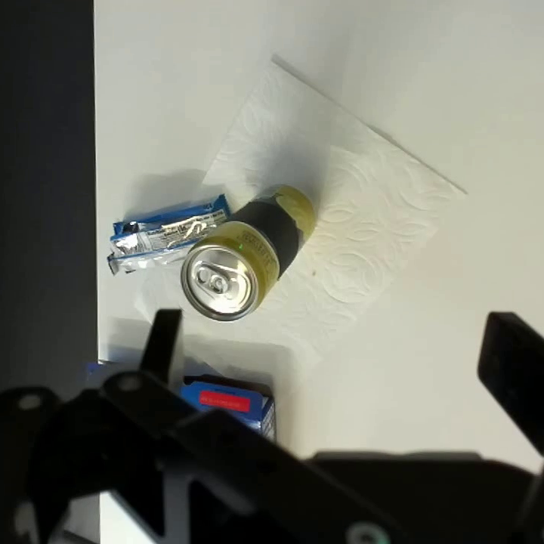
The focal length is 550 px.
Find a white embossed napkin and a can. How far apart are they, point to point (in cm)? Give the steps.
White embossed napkin: pixel (300, 144), depth: about 44.1 cm
Can: pixel (239, 259), depth: about 33.7 cm
Offset in the image plane: about 10.7 cm
Depth offset = 44.1 - 33.7 = 10.4 cm
Total distance = sqrt(offset in the image plane^2 + depth offset^2) = sqrt(10.7^2 + 10.4^2) = 14.9 cm
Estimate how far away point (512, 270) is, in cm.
42.1
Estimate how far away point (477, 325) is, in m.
0.446
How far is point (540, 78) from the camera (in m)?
0.367
